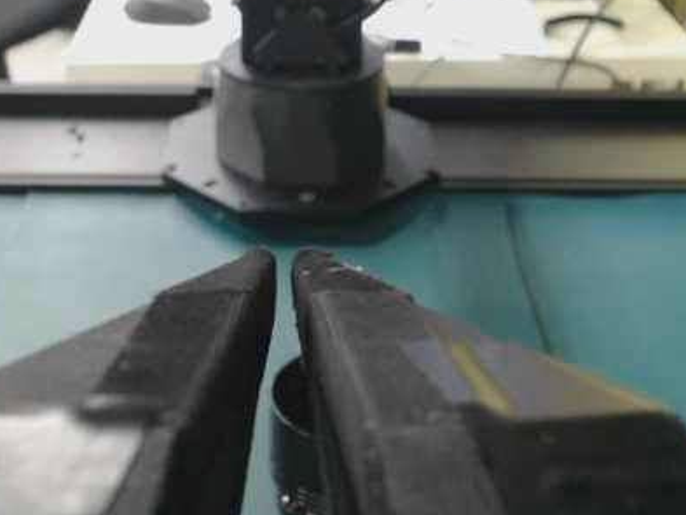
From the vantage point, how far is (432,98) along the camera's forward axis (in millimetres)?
973

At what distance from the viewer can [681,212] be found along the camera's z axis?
828mm

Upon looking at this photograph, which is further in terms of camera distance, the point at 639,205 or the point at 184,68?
the point at 184,68

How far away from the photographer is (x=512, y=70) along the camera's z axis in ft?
3.83

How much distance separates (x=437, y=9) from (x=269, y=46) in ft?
1.97

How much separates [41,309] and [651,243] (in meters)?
0.42

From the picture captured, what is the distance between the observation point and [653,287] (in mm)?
727

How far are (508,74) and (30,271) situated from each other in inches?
24.40

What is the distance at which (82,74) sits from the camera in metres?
1.20

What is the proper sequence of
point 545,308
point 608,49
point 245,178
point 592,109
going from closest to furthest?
point 545,308 → point 245,178 → point 592,109 → point 608,49

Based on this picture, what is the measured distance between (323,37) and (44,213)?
245 millimetres

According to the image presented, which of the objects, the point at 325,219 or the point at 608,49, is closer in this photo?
the point at 325,219

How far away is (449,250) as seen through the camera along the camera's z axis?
0.77 metres

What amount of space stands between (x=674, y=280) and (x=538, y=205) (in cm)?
13.3

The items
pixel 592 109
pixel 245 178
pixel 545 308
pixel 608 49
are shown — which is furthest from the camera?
pixel 608 49

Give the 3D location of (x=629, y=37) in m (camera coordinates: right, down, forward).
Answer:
(0.321, -0.247, 1.230)

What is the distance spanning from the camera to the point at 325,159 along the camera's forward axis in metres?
0.78

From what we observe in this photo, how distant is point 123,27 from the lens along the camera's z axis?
1297mm

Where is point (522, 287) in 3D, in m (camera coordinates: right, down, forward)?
(0.118, 0.020, 0.722)

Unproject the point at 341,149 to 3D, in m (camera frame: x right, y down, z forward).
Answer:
(-0.001, -0.077, 0.781)

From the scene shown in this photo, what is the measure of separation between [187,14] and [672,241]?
0.71 m

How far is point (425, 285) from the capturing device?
0.72m

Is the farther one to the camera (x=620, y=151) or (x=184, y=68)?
(x=184, y=68)
